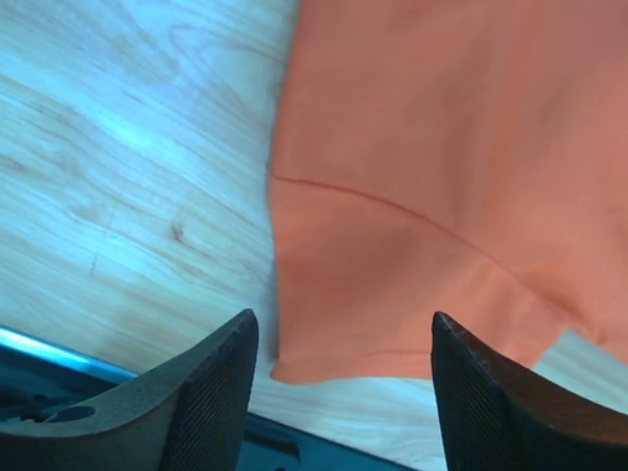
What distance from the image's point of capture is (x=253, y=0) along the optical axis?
184 mm

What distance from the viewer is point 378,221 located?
0.760 feet

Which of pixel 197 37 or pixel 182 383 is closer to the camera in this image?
pixel 182 383

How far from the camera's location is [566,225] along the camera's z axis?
0.24 m

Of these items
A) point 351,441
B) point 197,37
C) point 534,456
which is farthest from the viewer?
point 351,441

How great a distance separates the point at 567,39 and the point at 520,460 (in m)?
0.19

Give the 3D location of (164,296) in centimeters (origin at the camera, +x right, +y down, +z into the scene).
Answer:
(-7.3, 3.0, 24.2)

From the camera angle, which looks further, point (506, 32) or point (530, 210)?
point (530, 210)

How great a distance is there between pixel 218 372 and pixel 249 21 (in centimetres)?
13.8

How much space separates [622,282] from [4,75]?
311mm

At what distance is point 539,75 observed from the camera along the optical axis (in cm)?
20.4

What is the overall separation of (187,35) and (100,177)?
0.07 metres

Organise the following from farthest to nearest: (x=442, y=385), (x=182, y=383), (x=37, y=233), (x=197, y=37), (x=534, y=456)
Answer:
(x=37, y=233) → (x=197, y=37) → (x=442, y=385) → (x=182, y=383) → (x=534, y=456)

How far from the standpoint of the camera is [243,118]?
0.20m

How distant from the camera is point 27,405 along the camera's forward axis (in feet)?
0.85

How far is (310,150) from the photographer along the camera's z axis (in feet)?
0.70

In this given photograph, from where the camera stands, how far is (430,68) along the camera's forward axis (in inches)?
7.86

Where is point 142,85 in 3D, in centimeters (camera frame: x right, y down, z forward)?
(-6.6, -5.8, 19.5)

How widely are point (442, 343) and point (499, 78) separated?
129 millimetres

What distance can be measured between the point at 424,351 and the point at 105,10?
22.2 cm

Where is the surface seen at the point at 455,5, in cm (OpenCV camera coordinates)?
(5.6, -9.0, 18.9)

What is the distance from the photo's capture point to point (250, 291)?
24.5 centimetres
